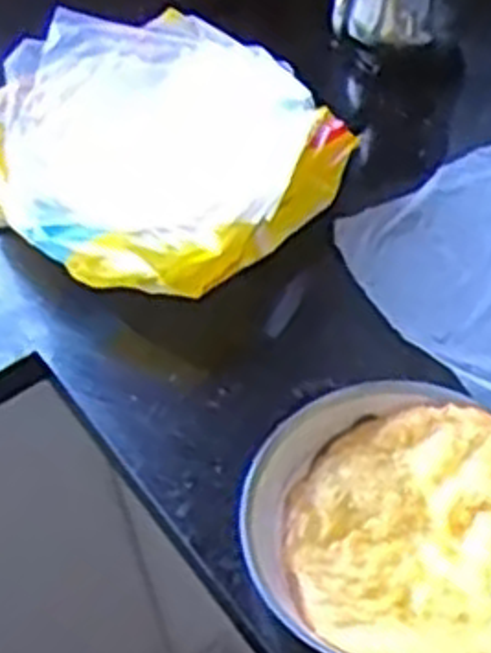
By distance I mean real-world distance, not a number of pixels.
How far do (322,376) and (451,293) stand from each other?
11.3 cm

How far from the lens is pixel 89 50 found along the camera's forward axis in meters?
0.944

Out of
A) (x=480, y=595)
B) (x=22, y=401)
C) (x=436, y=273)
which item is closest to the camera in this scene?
(x=480, y=595)

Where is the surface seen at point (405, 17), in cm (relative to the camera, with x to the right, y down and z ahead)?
(13.3, -25.7, 92.4)

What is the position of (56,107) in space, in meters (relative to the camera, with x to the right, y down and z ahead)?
(-0.153, -0.177, 0.911)

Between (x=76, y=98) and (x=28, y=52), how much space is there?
59 millimetres

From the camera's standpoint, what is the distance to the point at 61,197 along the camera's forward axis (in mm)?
841

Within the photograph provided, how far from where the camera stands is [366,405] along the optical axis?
2.383ft

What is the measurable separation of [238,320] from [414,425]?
0.688ft

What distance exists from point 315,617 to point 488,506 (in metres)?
0.124

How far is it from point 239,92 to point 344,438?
325mm

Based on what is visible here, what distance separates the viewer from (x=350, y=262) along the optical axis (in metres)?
0.829

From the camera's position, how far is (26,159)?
0.867m

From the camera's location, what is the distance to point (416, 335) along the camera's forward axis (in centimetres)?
79.0

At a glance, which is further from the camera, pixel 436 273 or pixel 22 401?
pixel 22 401

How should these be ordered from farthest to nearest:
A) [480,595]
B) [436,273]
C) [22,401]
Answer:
[22,401] > [436,273] > [480,595]

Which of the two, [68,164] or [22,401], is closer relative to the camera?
[68,164]

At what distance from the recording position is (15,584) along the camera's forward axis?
1.267 m

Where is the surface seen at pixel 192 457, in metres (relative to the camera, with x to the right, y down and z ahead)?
(-0.035, 0.085, 0.749)

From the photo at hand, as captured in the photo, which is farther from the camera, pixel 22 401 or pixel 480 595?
pixel 22 401

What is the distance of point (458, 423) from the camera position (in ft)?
2.310

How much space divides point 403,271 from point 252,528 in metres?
0.245

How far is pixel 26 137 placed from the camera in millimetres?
888
